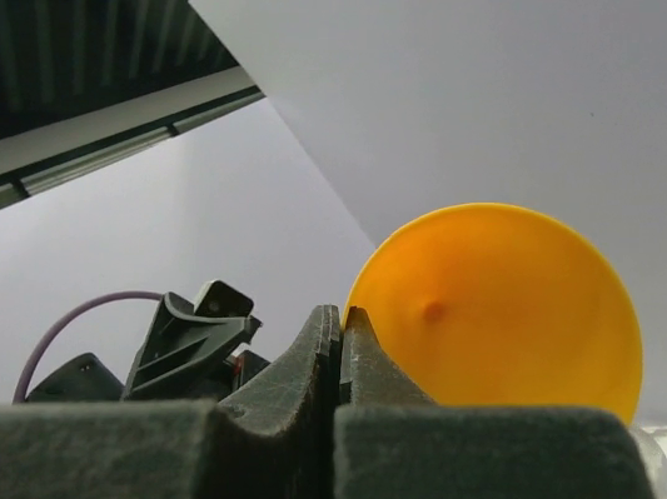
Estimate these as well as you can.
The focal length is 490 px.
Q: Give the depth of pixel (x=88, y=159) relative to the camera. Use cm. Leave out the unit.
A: 221.2
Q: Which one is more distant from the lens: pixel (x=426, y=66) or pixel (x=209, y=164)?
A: pixel (x=209, y=164)
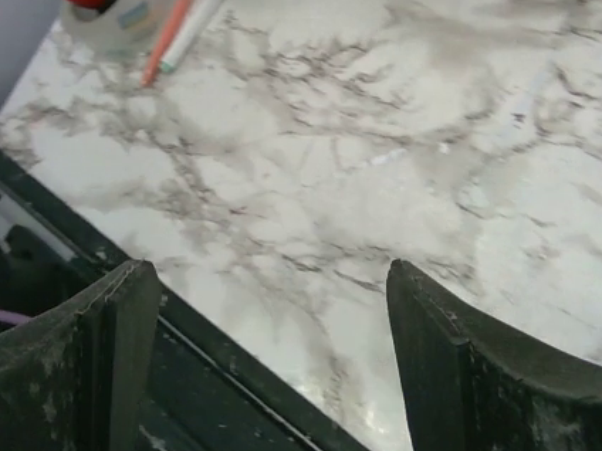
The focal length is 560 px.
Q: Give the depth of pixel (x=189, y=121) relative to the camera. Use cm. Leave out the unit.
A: 45.8
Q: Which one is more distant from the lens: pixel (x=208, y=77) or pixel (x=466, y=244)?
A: pixel (x=208, y=77)
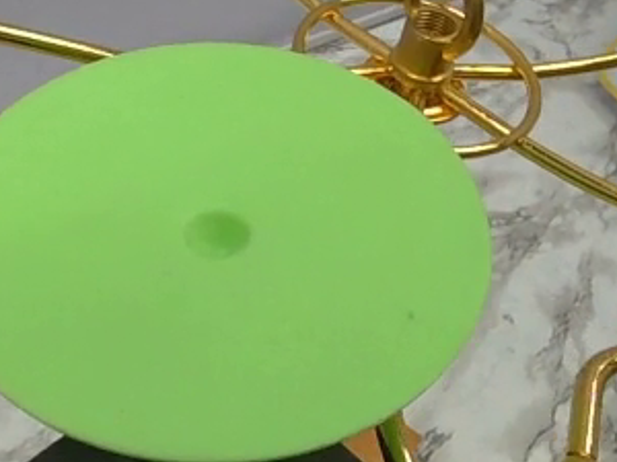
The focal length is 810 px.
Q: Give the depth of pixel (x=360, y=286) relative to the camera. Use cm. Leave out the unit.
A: 9.9
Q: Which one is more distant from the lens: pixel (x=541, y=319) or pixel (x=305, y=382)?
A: pixel (x=541, y=319)
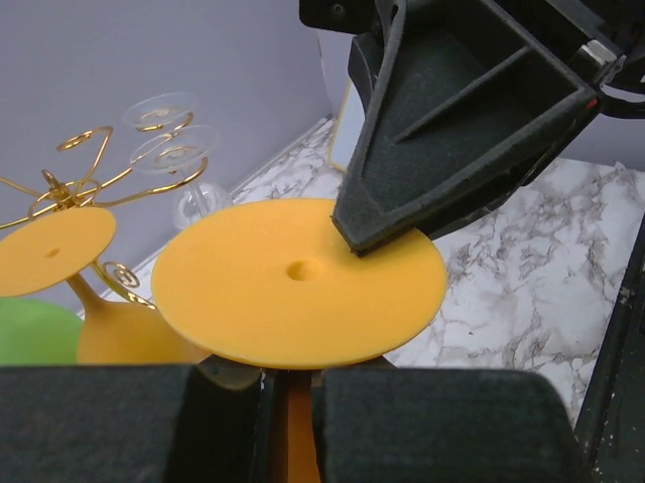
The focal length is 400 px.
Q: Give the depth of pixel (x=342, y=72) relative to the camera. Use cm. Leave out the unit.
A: 100.0
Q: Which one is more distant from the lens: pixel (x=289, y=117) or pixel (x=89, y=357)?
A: pixel (x=289, y=117)
